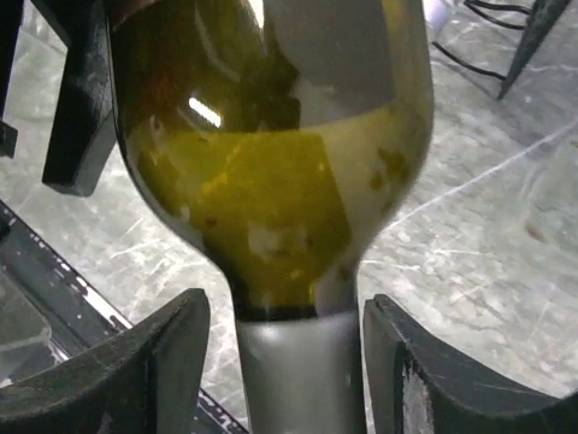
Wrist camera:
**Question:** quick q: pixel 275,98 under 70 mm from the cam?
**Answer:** no

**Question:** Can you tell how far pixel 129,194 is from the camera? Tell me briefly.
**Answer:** Looks like 473 mm.

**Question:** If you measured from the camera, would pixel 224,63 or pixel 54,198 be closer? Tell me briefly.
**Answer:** Closer: pixel 224,63

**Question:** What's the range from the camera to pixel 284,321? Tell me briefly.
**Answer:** I'd estimate 113 mm.

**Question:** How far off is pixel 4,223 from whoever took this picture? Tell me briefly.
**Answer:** Somewhere near 500 mm.

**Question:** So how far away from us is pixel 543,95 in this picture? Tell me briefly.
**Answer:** Roughly 395 mm from the viewpoint.

